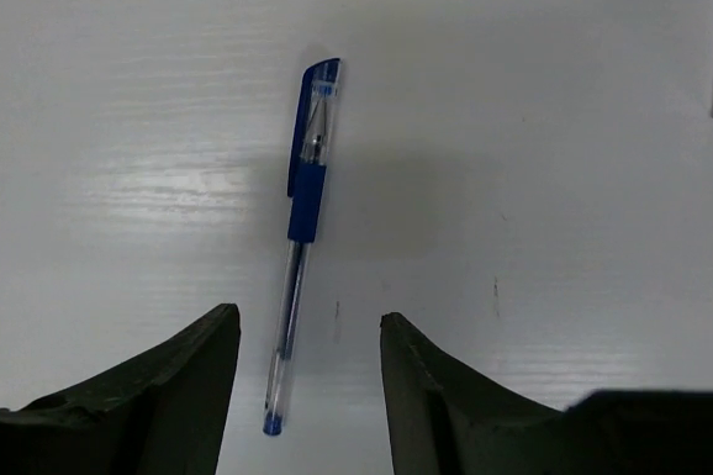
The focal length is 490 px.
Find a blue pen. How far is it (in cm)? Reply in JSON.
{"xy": [302, 223], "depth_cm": 18.2}
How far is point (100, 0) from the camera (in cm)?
16.9
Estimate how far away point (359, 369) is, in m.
0.203
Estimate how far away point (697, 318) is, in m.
0.197
